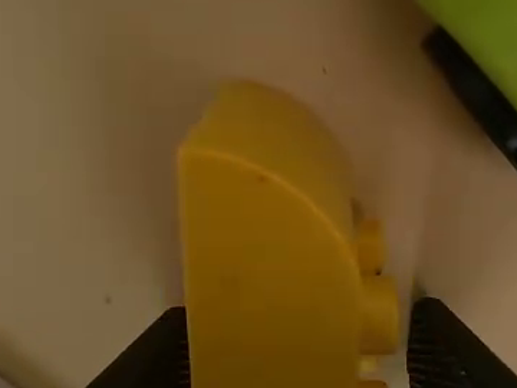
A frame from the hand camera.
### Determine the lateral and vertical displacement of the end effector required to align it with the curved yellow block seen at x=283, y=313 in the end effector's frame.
left 0.002 m and up 0.027 m

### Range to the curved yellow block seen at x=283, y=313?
0.062 m

